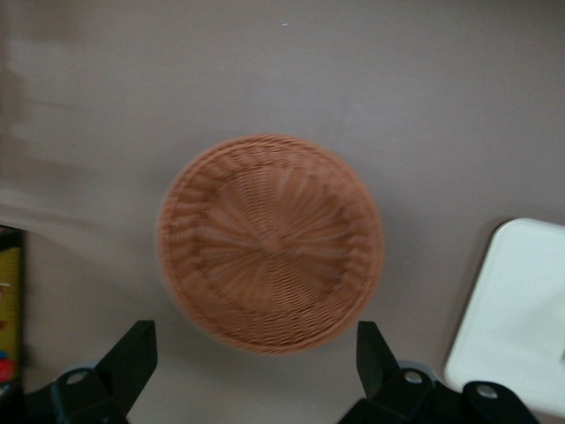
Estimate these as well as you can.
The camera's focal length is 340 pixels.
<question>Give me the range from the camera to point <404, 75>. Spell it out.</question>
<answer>Forty-four centimetres</answer>
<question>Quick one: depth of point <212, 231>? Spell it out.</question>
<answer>Forty-nine centimetres</answer>
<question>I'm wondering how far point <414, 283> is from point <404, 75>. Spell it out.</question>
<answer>Twenty-eight centimetres</answer>
